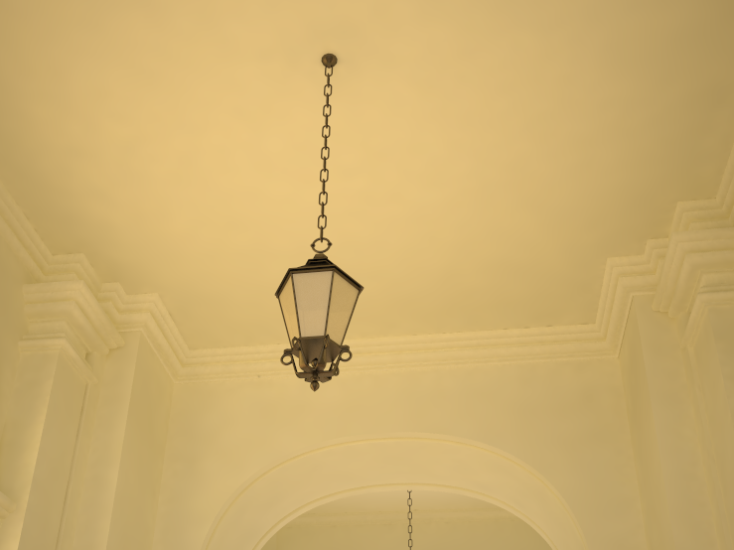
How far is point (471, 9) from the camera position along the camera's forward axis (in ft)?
19.0

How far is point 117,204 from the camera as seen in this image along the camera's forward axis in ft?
23.6

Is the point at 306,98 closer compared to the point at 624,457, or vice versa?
the point at 306,98

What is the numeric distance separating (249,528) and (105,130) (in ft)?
14.1

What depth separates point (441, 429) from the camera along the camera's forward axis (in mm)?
8245

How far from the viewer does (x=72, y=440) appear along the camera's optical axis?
7204 mm

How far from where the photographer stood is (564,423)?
8129 mm

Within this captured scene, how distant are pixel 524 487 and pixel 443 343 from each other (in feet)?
5.32

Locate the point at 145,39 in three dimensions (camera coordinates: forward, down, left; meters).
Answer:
(5.96, -1.52, 1.46)

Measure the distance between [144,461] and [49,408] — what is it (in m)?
1.32

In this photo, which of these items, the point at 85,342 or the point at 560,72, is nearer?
the point at 560,72

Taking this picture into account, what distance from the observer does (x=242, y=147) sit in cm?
671

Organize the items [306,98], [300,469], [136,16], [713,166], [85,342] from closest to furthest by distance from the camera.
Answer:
1. [136,16]
2. [306,98]
3. [713,166]
4. [85,342]
5. [300,469]

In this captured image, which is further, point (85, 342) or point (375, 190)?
point (85, 342)

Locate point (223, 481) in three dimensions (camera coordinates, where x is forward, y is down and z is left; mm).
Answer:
(8188, 1991, 1384)

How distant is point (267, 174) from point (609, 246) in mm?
2955

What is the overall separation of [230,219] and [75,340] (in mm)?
1781

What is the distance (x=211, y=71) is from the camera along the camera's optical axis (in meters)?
6.17

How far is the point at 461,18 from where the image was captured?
19.2ft

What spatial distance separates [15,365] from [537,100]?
181 inches

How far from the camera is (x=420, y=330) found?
8623 mm

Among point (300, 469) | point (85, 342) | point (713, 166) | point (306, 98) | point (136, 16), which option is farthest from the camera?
point (300, 469)

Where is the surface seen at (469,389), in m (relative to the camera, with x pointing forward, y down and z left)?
(8.48, 1.12, -1.00)
